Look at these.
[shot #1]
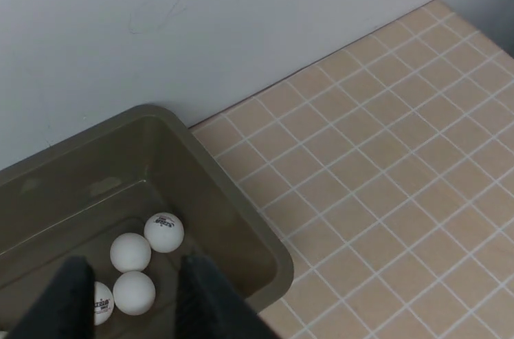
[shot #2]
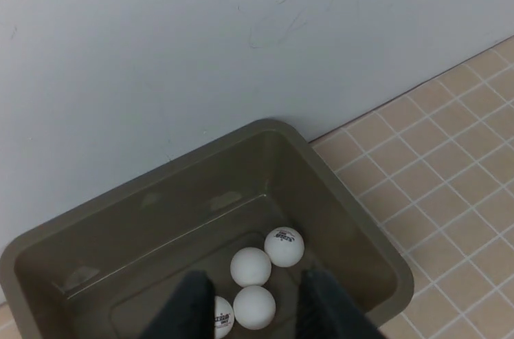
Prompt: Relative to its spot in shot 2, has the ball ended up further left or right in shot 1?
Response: Left

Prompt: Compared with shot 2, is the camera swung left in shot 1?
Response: No

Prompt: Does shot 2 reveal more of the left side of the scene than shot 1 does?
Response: Yes

